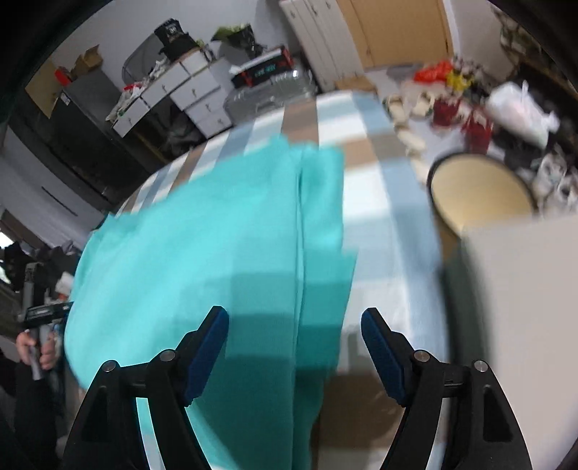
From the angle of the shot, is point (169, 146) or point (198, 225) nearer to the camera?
point (198, 225)

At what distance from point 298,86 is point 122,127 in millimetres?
1258

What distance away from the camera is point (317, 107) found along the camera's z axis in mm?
302

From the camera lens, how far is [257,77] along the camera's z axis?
79.4 centimetres

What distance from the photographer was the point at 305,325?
142 millimetres

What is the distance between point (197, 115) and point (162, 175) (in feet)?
3.31

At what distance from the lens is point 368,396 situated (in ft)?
0.38

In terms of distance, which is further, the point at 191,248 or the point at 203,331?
the point at 191,248

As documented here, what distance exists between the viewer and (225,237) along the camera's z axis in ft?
0.60

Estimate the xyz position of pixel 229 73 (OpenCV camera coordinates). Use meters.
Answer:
(-0.411, -1.115, 1.042)

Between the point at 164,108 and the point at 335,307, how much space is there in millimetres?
1977

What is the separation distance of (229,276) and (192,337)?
0.08m

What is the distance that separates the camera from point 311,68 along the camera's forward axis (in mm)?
864

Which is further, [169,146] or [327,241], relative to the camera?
[169,146]

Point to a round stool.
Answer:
(480, 188)

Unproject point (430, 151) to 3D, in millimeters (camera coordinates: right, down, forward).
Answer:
(505, -361, 653)

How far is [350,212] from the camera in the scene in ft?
0.62

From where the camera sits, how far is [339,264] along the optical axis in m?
0.16
